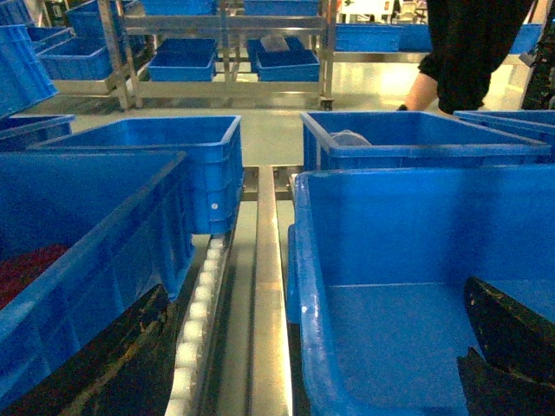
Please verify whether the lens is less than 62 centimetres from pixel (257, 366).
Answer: yes
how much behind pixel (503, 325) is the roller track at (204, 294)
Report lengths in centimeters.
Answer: 38.5
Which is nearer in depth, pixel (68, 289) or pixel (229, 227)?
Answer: pixel (68, 289)
